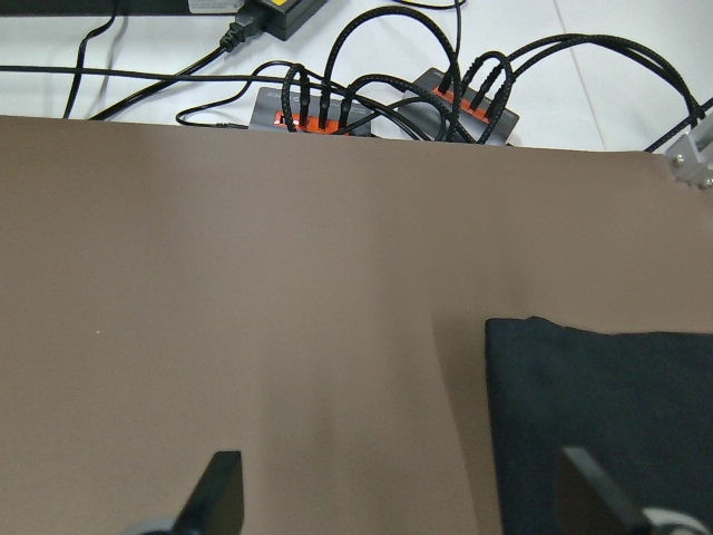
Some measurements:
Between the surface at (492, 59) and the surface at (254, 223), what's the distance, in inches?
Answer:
12.5
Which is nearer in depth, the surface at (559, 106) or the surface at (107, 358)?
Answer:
surface at (107, 358)
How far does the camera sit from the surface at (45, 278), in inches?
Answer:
10.2
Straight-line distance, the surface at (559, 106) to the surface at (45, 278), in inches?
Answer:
17.2
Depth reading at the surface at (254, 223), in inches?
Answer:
11.6
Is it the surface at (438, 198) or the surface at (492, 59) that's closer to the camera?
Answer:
surface at (438, 198)
